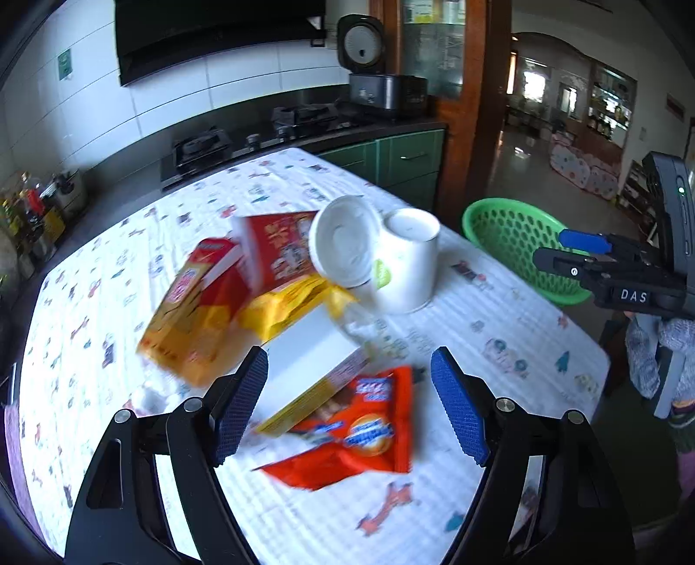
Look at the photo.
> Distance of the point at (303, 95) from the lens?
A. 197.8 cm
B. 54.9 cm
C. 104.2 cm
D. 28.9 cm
C
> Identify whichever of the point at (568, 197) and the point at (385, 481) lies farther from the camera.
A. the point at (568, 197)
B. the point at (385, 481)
A
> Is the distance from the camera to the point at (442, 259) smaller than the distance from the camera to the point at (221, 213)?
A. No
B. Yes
B
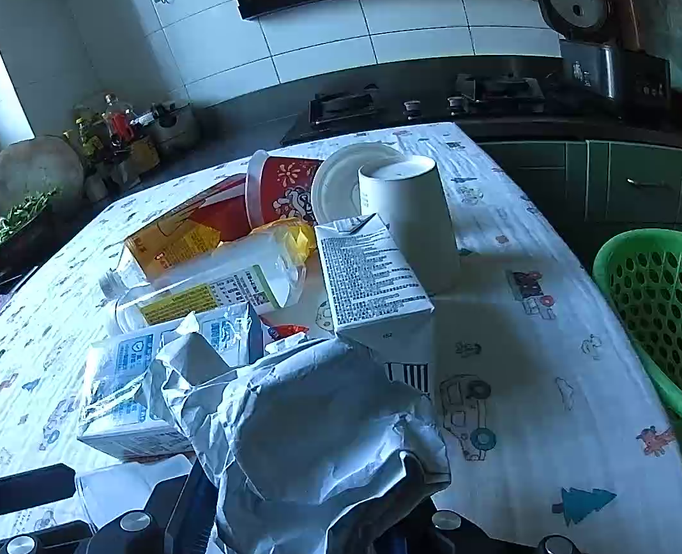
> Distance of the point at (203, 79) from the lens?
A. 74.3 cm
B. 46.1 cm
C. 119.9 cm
C
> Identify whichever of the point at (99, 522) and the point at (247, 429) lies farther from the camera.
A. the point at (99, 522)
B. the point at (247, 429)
A
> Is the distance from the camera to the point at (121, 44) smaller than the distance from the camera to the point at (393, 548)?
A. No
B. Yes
A
